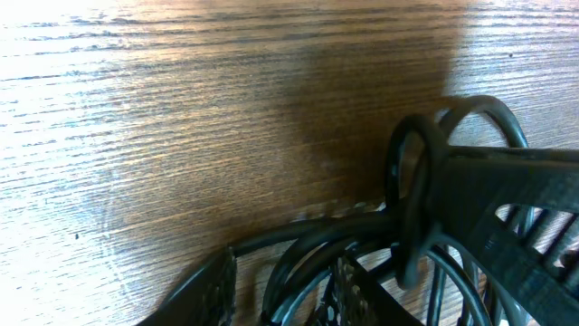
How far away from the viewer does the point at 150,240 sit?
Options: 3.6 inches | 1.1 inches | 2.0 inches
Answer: 3.6 inches
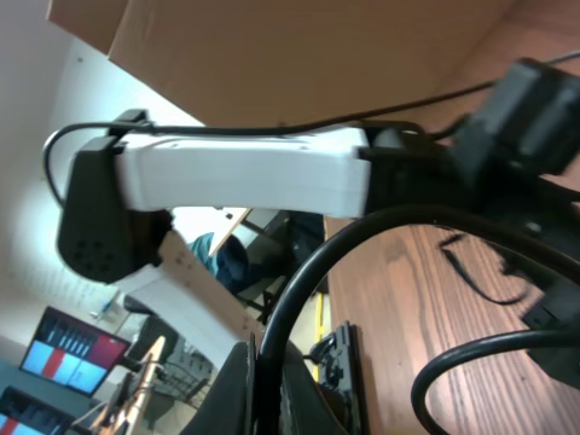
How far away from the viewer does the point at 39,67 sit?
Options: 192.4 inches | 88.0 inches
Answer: 88.0 inches
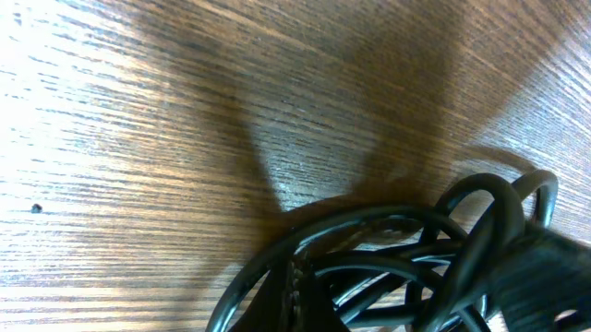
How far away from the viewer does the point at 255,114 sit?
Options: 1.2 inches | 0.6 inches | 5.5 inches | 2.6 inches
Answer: 2.6 inches
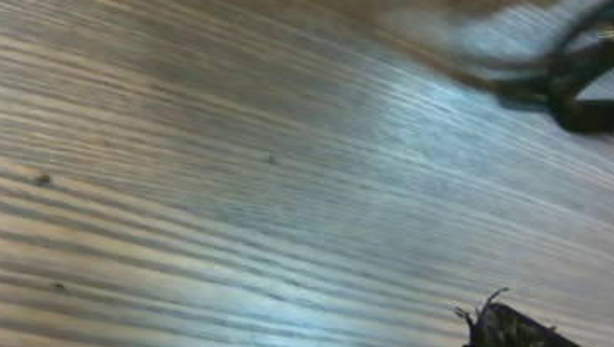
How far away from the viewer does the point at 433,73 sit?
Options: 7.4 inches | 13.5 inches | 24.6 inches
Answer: 7.4 inches
